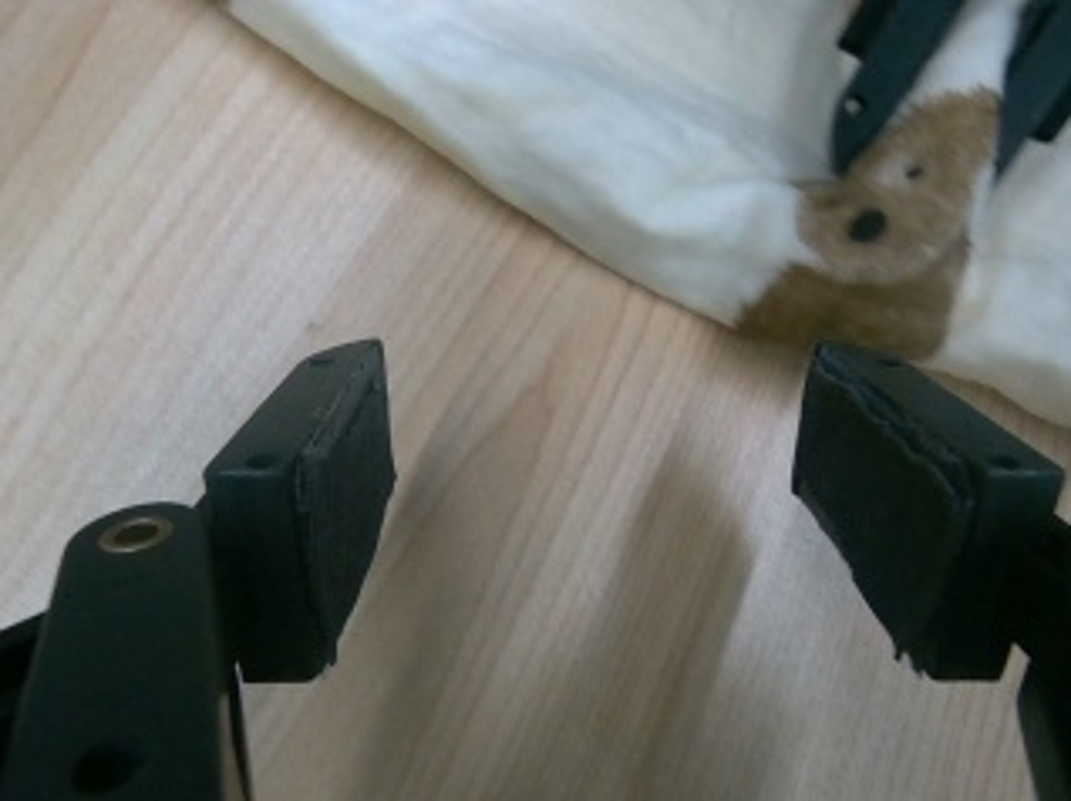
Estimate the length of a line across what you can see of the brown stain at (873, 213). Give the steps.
Physical size ≈ 2.4 cm
Endpoints: (802, 194), (965, 239)
Apparent size = √((965 - 802)² + (239 - 194)²) = 169 px
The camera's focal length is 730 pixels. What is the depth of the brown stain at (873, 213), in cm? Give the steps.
Depth = focal length × physical size / apparent size = 730 × 2.4 / 169 = 10.4 cm
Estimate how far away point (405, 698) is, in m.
0.105
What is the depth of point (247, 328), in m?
0.121
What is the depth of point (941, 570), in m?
0.070
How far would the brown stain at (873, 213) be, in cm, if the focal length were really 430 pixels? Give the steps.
Depth = focal length × physical size / apparent size = 430 × 2.4 / 169 = 6.1 cm
